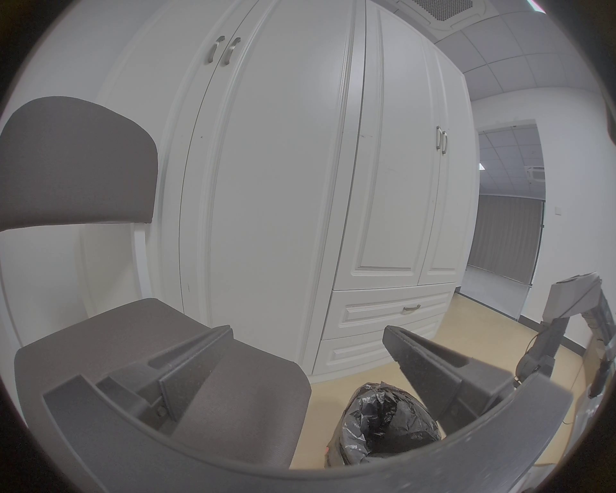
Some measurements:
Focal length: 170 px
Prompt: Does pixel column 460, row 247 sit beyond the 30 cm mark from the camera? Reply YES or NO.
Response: YES

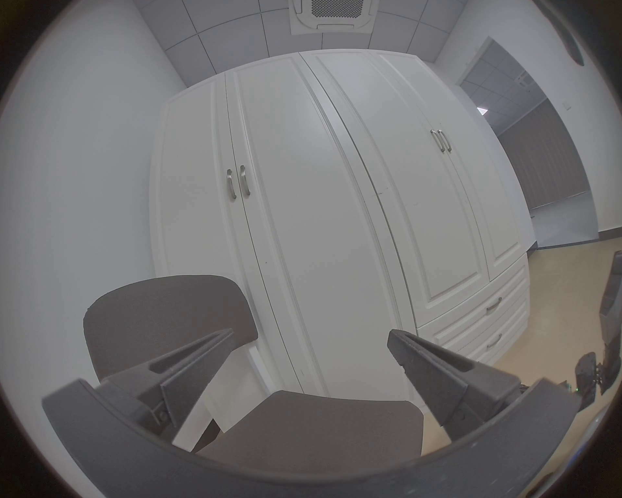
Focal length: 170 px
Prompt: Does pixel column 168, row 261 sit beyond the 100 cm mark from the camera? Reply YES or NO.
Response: NO

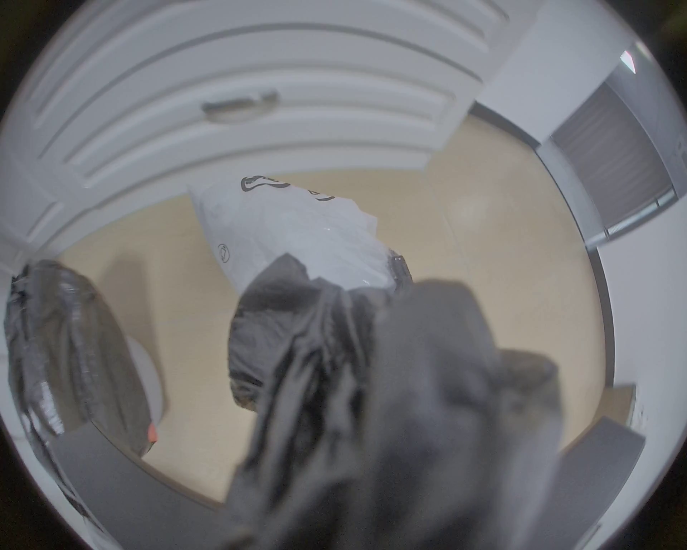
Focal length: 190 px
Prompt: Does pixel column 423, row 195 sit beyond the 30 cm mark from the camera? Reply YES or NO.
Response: YES

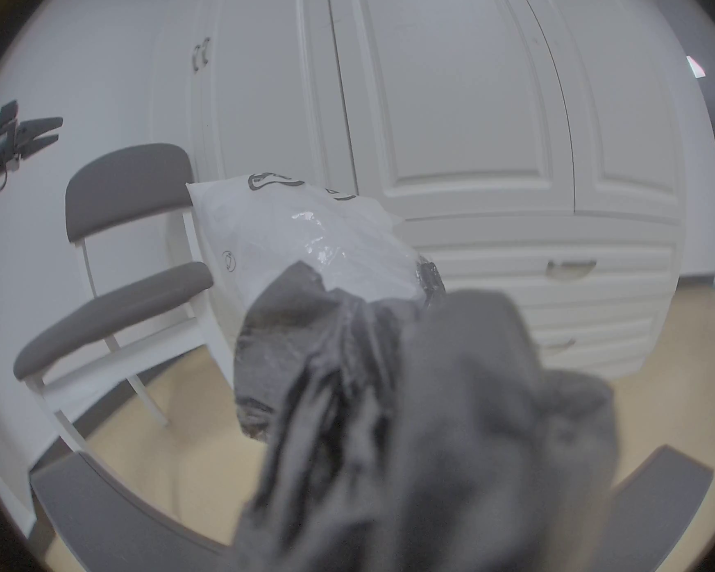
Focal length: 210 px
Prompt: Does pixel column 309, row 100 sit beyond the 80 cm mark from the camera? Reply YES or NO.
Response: NO

